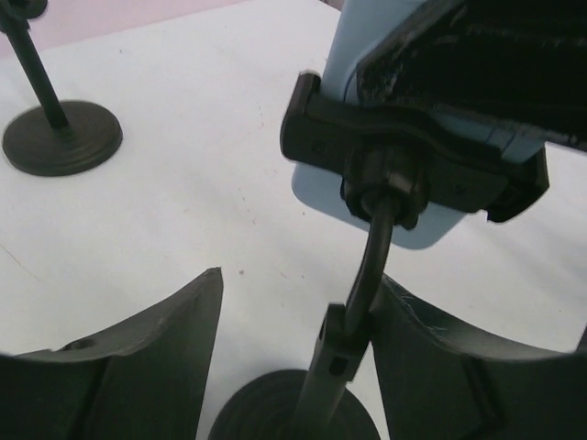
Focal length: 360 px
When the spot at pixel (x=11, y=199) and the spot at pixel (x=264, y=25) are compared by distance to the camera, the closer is the spot at pixel (x=11, y=199).
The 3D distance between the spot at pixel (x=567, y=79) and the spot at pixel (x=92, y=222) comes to 35 centimeters.
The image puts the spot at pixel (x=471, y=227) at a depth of 39 centimeters.
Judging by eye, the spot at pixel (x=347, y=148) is 12 centimeters from the camera.
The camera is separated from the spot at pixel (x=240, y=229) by 34 centimeters.
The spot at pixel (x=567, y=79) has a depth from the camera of 9 centimeters.
